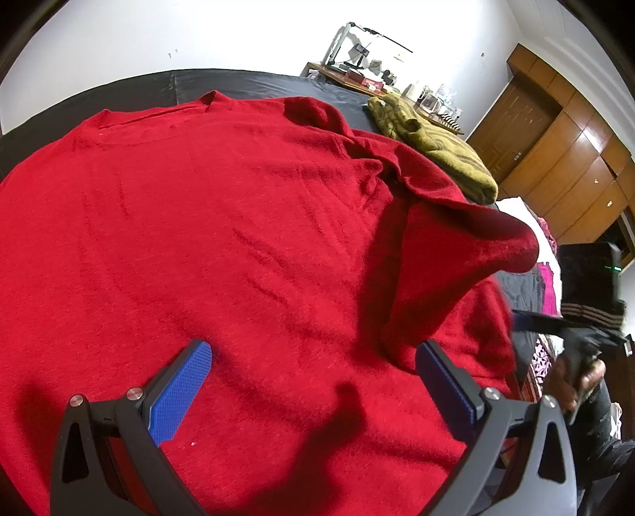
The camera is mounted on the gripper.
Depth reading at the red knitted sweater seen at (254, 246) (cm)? 15.4 centimeters.
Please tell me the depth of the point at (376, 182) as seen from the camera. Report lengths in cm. 23.7 centimeters.
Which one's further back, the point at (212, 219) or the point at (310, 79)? The point at (310, 79).
